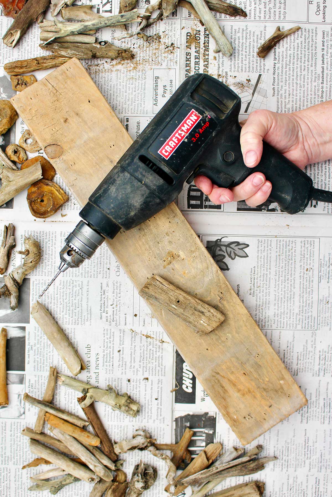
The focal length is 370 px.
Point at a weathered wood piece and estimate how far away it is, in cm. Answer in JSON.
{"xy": [145, 253], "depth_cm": 42.2}
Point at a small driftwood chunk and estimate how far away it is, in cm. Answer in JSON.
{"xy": [89, 50], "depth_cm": 44.1}
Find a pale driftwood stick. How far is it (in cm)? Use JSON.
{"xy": [98, 23], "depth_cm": 43.7}
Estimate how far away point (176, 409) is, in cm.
46.2
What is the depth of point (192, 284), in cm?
42.2
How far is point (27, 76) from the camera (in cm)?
45.0
